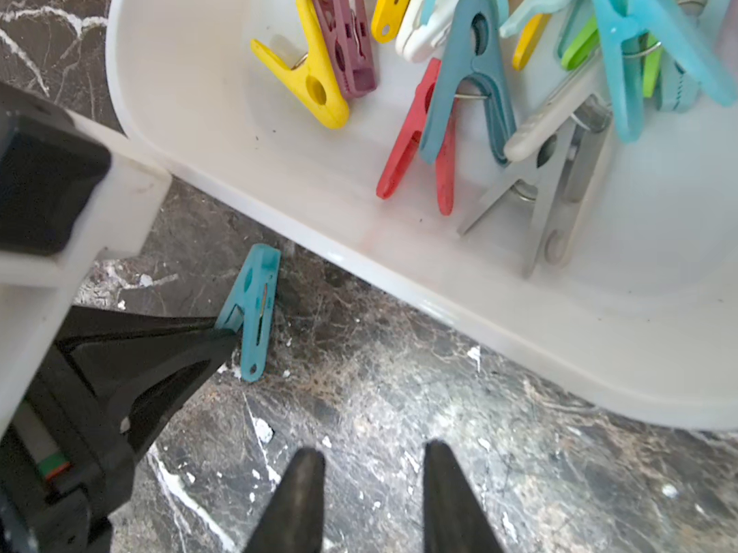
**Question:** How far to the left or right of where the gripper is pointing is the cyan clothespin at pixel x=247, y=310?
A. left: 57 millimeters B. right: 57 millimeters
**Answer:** A

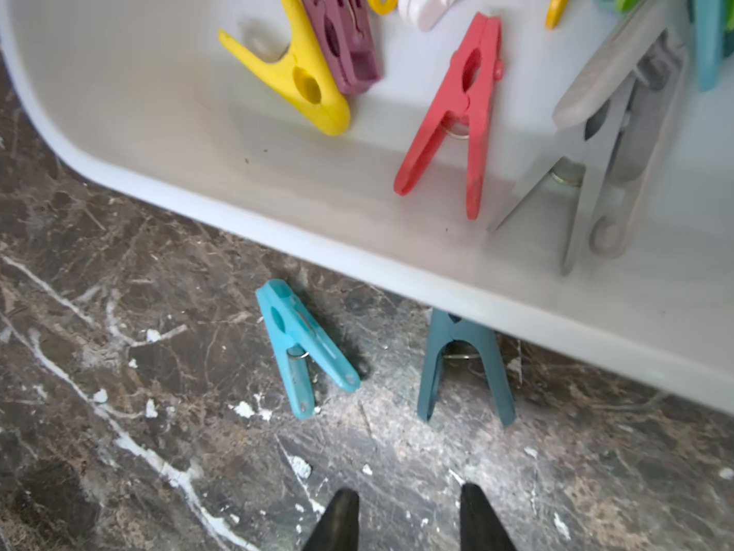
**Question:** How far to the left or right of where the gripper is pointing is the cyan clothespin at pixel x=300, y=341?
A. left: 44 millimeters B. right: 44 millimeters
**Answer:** A

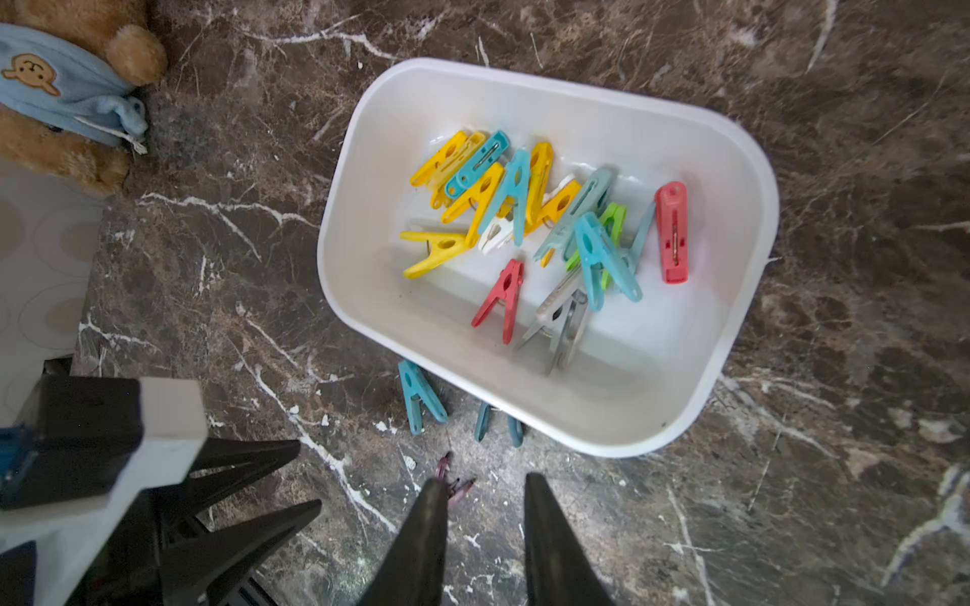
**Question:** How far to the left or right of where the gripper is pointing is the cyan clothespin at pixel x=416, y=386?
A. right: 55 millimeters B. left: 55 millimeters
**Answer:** B

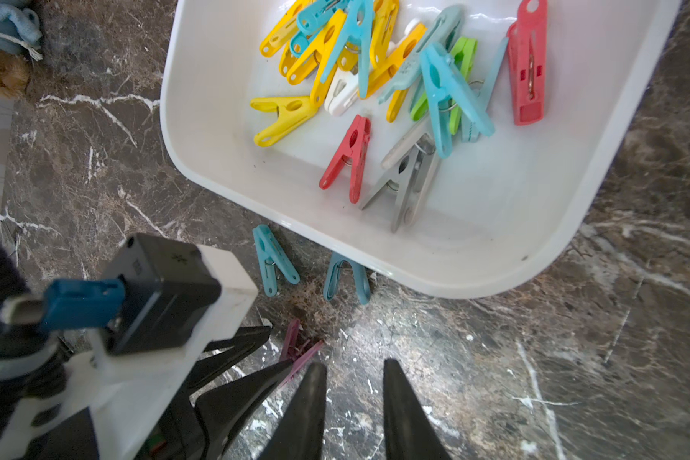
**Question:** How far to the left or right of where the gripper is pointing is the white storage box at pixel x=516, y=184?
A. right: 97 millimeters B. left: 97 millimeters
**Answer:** A

